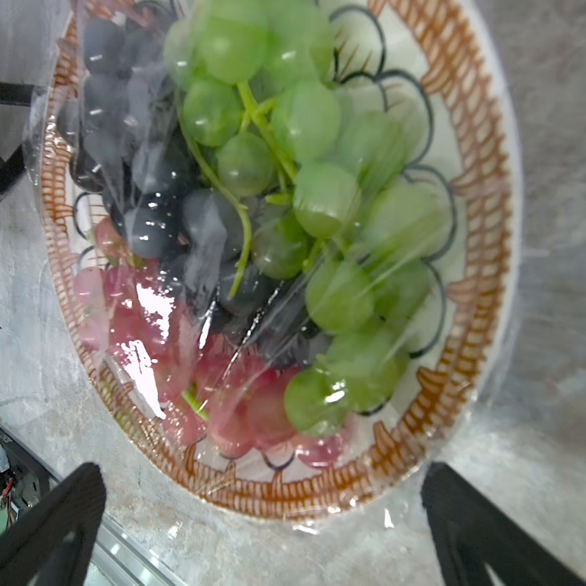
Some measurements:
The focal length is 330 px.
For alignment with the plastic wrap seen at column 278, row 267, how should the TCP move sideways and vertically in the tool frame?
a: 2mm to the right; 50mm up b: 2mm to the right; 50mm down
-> a
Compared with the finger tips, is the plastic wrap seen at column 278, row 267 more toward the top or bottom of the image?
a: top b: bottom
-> a
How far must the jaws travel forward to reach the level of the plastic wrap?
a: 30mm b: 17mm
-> a
